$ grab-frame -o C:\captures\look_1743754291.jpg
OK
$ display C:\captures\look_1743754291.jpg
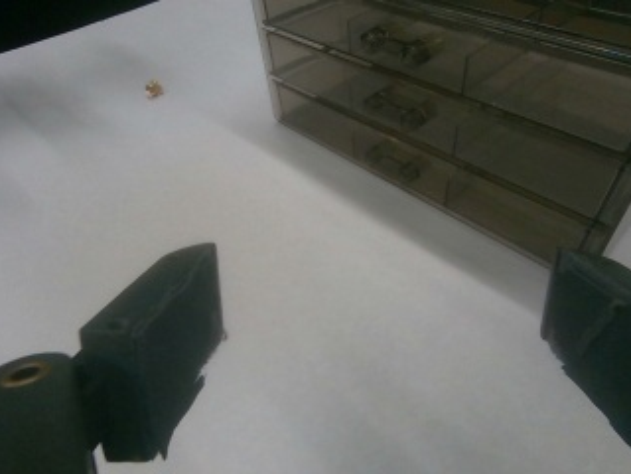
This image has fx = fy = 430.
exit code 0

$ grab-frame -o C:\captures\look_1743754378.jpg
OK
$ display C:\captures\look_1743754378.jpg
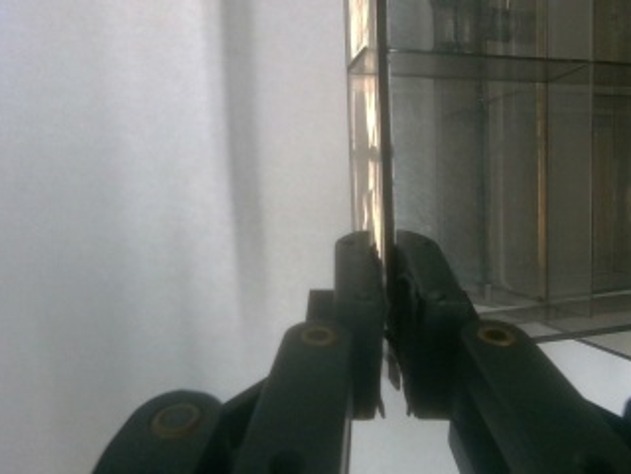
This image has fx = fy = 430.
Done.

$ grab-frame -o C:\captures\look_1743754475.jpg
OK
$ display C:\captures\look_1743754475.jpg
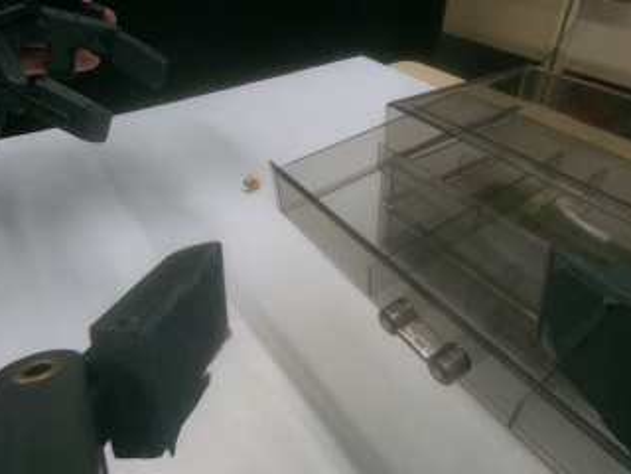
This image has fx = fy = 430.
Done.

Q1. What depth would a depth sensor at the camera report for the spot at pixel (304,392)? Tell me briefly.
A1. The spot at pixel (304,392) has a depth from the camera of 22.2 cm.

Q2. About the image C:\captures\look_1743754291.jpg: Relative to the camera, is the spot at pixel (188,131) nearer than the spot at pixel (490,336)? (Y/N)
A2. N

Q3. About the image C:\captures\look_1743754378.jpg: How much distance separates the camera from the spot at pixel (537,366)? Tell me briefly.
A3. Relative to the camera, the spot at pixel (537,366) sits at a depth of 6.3 cm.

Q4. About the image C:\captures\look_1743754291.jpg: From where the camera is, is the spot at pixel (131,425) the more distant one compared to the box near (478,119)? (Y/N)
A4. N

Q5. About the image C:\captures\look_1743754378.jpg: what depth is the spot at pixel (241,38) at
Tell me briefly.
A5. Relative to the camera, the spot at pixel (241,38) sits at a depth of 17.9 cm.

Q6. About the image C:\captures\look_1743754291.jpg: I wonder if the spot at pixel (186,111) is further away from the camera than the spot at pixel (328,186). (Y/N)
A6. Y

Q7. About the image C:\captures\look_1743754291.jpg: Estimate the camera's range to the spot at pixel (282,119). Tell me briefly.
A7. The distance between the lens and the spot at pixel (282,119) is 31.9 cm.

